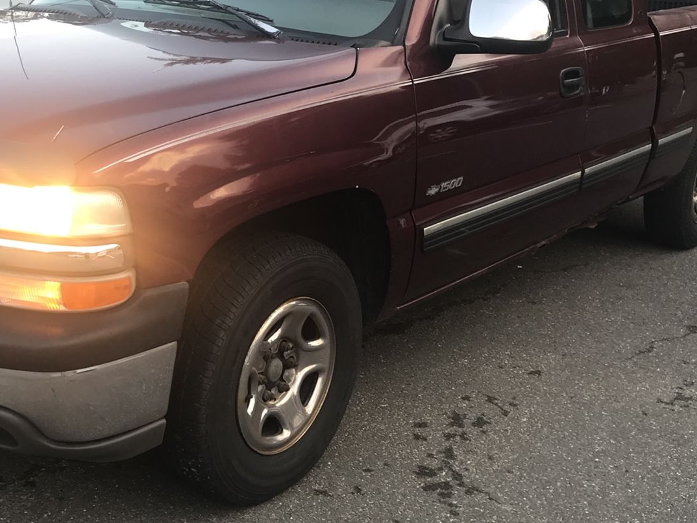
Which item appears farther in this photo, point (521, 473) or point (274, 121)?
point (521, 473)

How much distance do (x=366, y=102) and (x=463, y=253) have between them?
2.81 feet

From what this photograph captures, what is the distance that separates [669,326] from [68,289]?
10.5ft

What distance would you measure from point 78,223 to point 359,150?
968mm

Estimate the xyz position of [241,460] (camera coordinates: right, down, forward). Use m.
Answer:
(-0.30, 0.55, 2.85)

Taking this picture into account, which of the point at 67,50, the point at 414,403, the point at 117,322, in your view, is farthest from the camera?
the point at 414,403

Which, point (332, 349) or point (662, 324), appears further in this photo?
point (662, 324)

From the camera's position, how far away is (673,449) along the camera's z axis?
11.8ft

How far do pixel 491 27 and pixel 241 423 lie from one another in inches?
56.6

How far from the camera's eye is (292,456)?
10.0 ft

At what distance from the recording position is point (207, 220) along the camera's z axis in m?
2.54

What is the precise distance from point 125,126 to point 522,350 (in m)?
2.41

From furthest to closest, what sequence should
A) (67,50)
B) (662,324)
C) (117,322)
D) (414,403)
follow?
(662,324) > (414,403) > (67,50) > (117,322)

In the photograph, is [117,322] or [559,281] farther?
[559,281]

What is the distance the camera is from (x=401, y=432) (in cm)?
357

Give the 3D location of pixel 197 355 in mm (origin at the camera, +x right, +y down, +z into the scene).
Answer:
(-387, 240, 2622)

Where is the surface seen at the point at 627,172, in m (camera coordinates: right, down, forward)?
(1.24, -0.40, 4.73)

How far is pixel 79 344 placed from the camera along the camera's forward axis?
7.62ft

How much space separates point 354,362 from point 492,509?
596mm

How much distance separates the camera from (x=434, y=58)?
330 cm

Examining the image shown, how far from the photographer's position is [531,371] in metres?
4.17

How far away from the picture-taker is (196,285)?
268 cm

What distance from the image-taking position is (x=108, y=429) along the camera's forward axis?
249 centimetres
